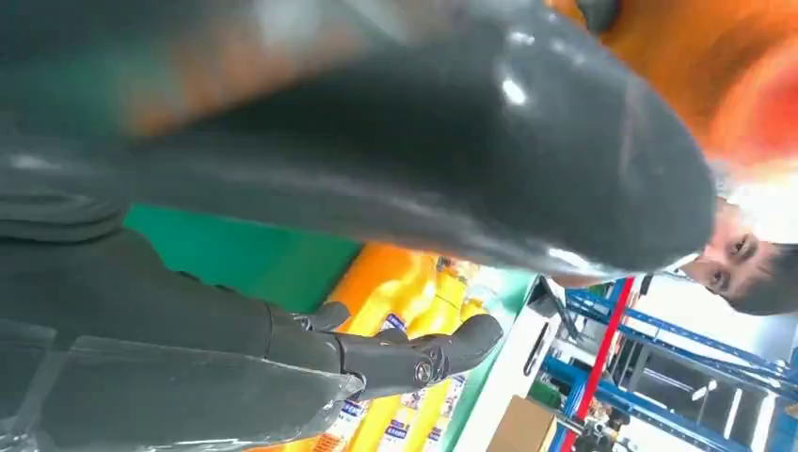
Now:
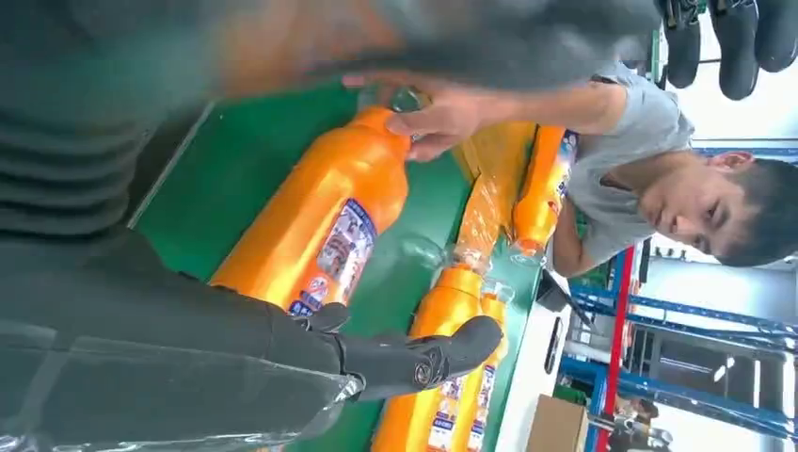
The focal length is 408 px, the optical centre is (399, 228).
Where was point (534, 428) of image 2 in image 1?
[501, 426]
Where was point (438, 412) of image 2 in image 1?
[393, 421]
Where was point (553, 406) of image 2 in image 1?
[525, 408]
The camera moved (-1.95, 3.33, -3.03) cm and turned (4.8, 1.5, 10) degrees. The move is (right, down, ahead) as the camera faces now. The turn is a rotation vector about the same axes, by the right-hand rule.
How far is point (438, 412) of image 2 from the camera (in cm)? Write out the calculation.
Same point in image 1: (393, 421)
Lens distortion: small
Without the rotation = (393, 421) rotated by (-4.8, -1.5, -10) degrees = (420, 463)
Parallax in y = 463 - 412 = 51 px
Pixels from centre = 463 - 228 = 235 px
Depth = (focal length * move down - pixels from centre * move ahead) / parallax = (408 * 3.33 - 235 * (-3.03)) / 51 = (1358.64 - (-712.05)) / 51 = 2070.69 / 51 = 40.6 cm
